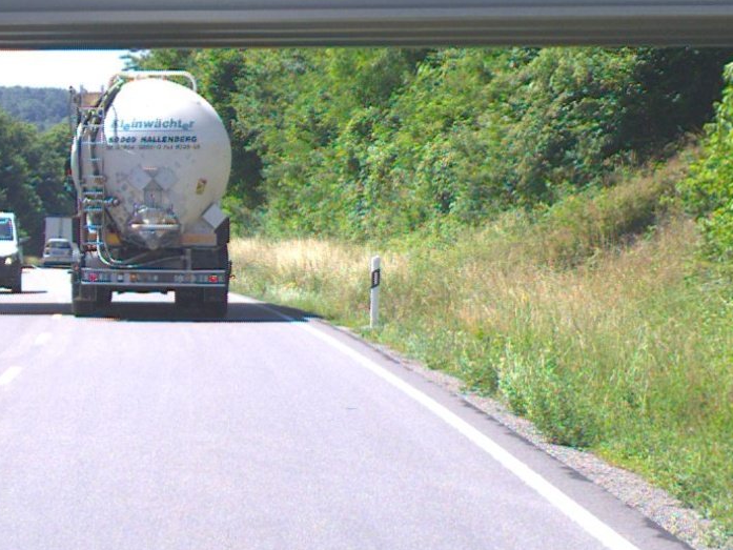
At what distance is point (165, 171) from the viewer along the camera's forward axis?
55180 mm

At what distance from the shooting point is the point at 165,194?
5528 centimetres

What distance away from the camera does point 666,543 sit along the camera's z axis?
55.6ft

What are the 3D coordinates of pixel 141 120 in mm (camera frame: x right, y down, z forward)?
(-3466, -2371, 55358)

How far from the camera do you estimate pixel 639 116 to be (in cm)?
7244

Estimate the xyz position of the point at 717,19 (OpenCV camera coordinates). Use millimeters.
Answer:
(6005, -4332, 61695)

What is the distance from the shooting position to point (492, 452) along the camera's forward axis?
23.5 m

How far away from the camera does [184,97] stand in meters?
55.4

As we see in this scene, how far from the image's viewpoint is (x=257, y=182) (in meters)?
56.1

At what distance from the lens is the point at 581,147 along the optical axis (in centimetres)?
7466

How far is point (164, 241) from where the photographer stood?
58.1 m
